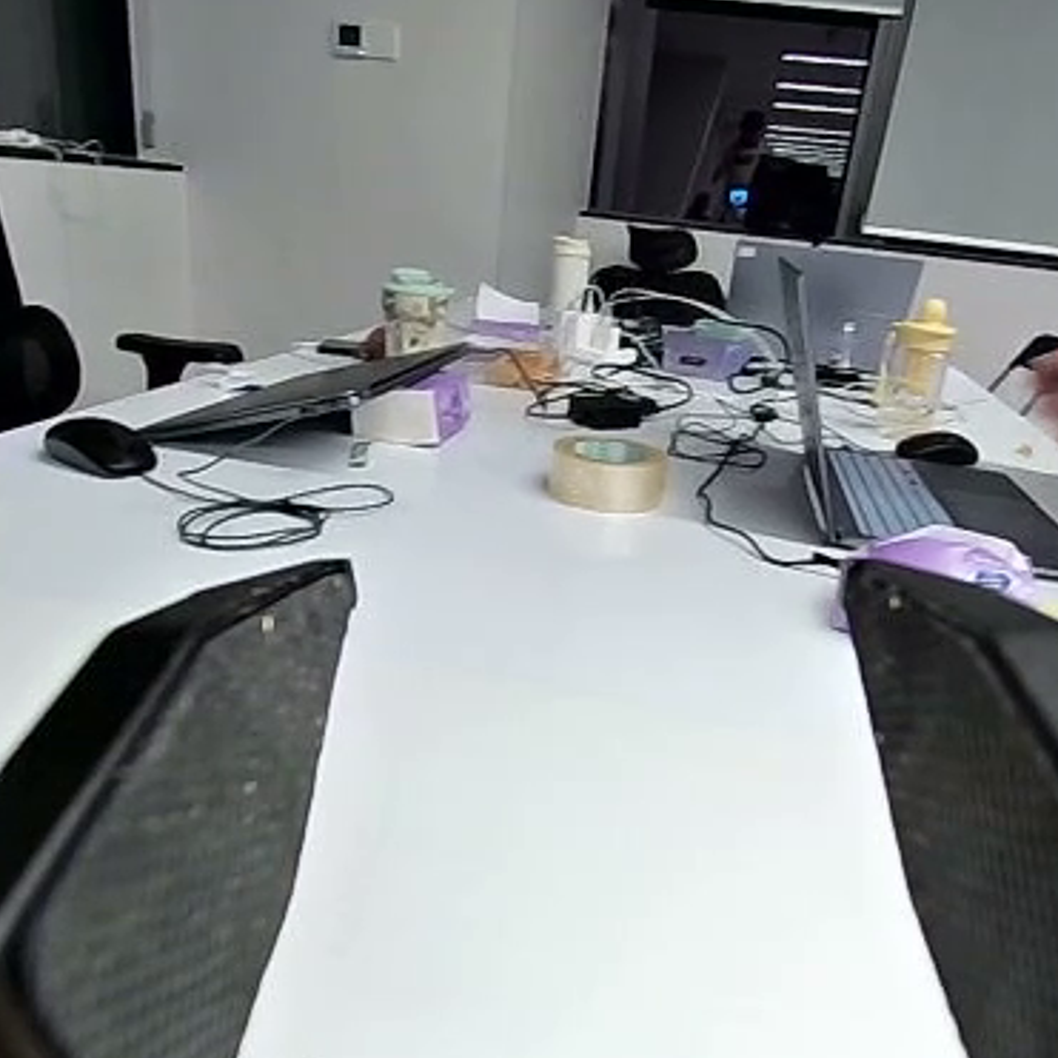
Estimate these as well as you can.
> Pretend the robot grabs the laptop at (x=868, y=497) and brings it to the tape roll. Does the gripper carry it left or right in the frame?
Left.
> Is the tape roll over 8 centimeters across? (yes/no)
Yes.
